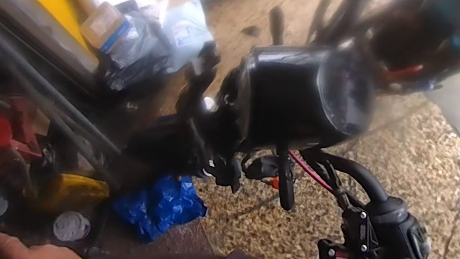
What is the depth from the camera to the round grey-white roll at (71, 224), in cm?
133.7
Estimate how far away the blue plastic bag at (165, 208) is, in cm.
136.8
